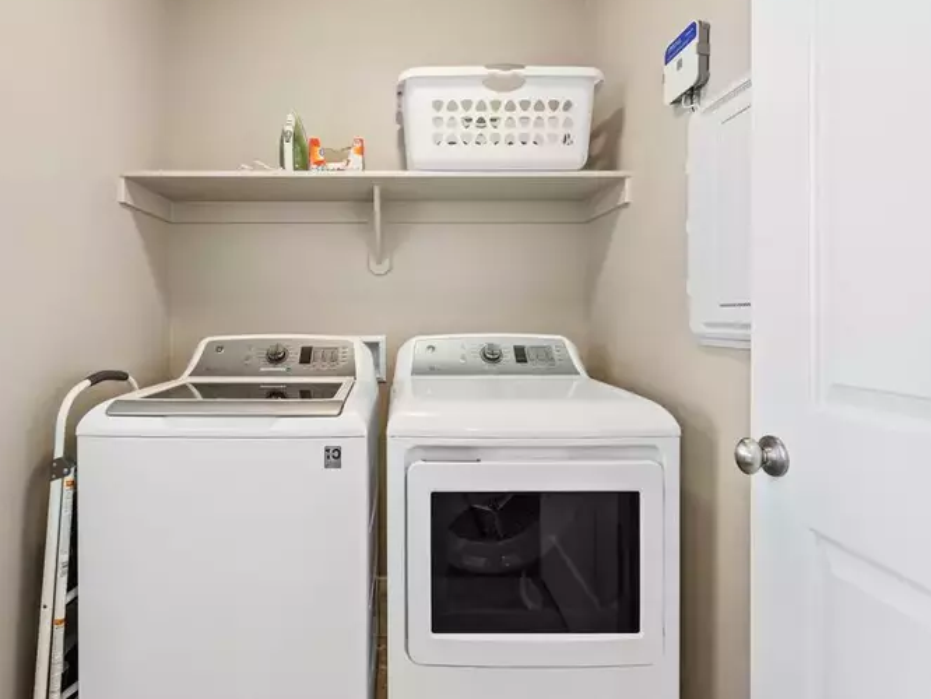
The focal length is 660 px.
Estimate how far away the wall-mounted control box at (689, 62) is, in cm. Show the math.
Opposite edges: (691, 21), (691, 103)
Real size ≈ 18.5 cm
Apparent size = 103 − 21 = 82 px
Distance = focal length × real size / apparent size = 660 × 18.5 / 82 = 148.9 cm
